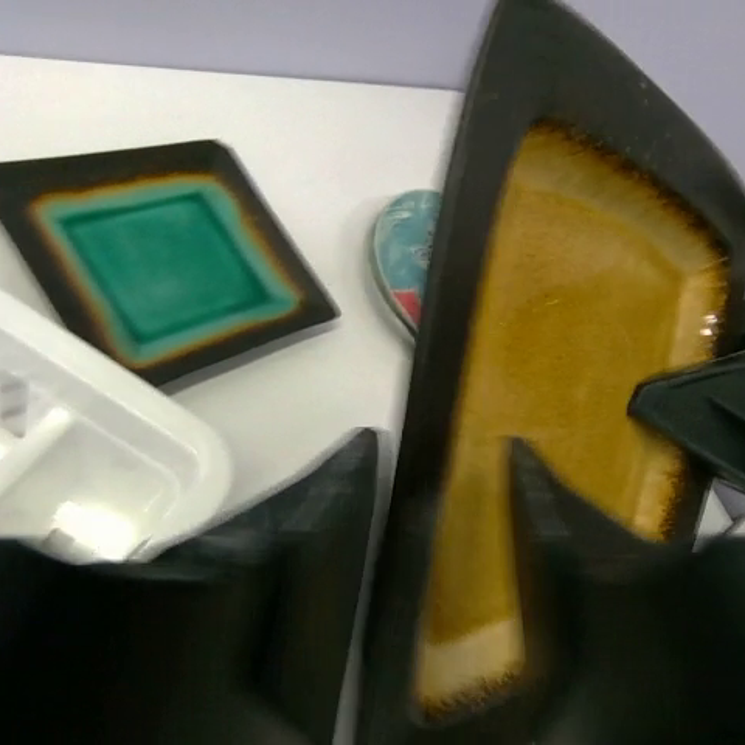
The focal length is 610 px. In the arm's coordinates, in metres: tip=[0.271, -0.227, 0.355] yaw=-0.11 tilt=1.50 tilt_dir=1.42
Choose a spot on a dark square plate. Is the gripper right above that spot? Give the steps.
Dark square plate: pixel (159, 255)
Spot straight below the gripper: (174, 654)
Gap right in the image ≈ -0.093 m
Gap up in the image ≈ 0.289 m
Image right, in the arm's axes = (cos(yaw), sin(yaw)) = (cos(-0.11), sin(-0.11)) = (0.994, -0.110)
Image up, in the arm's axes = (-sin(yaw), cos(yaw)) = (0.110, 0.994)
Move = gap right × image right + gap up × image up = -0.093 × (0.994, -0.110) + 0.289 × (0.110, 0.994) = (-0.061, 0.297) m
Goal = tip + move = (0.271, -0.227) + (-0.061, 0.297) = (0.210, 0.070) m
Length of the move = √((-0.061)² + 0.297²) = 0.303 m
Lined up (within 0.02 m)? 0.303 ≥ 0.02, so no
